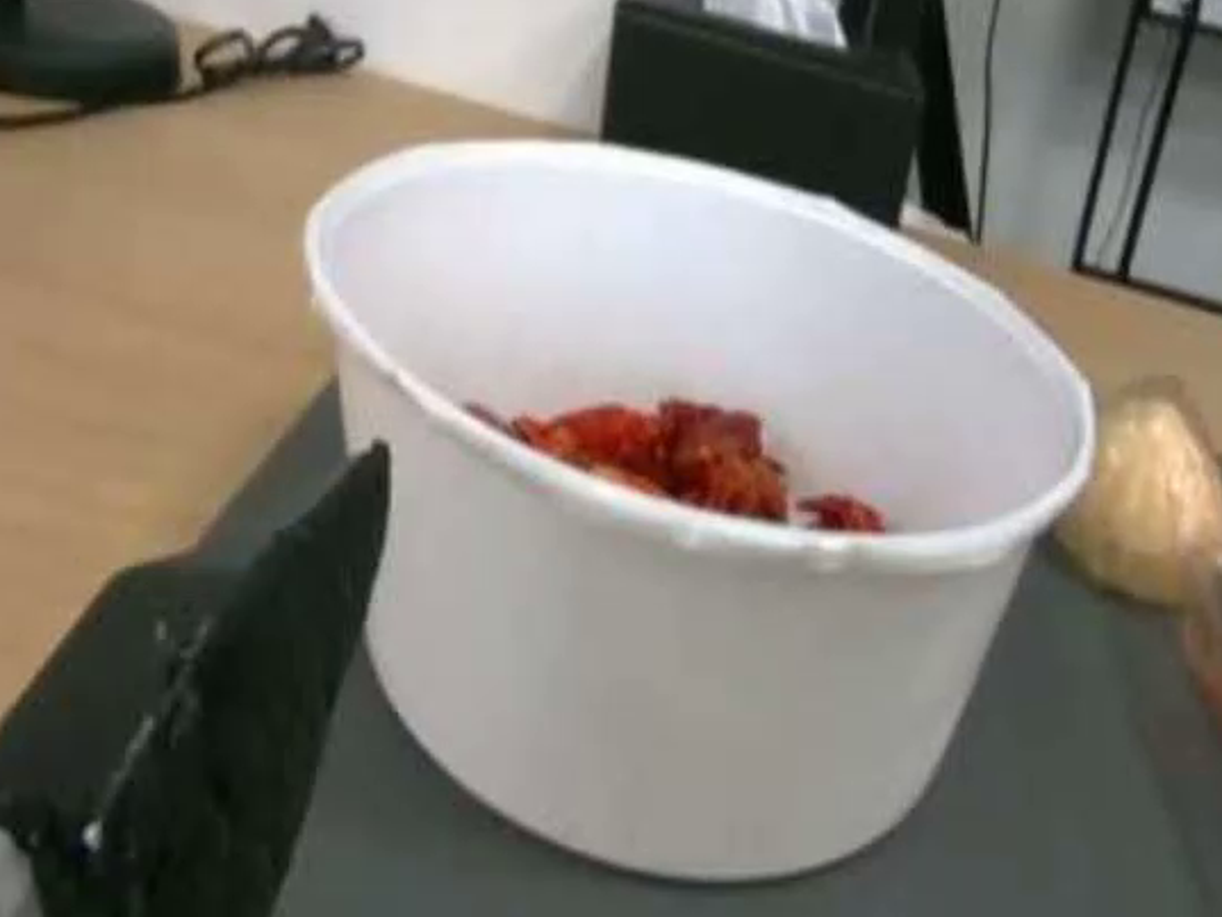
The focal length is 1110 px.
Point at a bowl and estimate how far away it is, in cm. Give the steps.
Position in the image: (683, 690)
Opposite edges: (337, 344), (980, 666)
Span in pixels = √((980 - 337)² + (666 - 344)²) = 719 px
Actual span ≈ 17.2 cm
Distance from the camera = focal length · actual span / span in pixels = 1110 · 17.2 / 719 = 26.6 cm
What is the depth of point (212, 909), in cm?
9.1
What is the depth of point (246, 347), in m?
0.45
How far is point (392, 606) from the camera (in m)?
0.29
